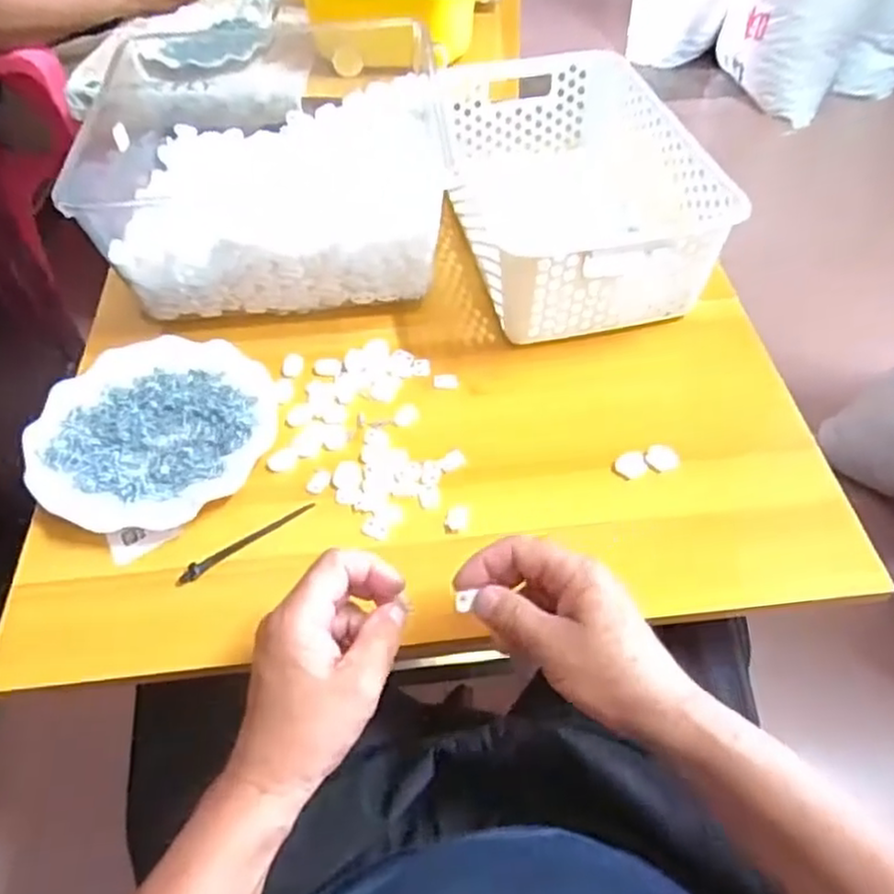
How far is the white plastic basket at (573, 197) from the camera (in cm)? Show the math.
Endpoints: (450, 197), (747, 197)
Real size ≈ 28.6 cm
Size in pixels = 747 − 450 = 297 px
Focal length ≈ 700 px
Distance from the camera = focal length × real size / size in pixels = 700 × 28.6 / 297 = 67.4 cm
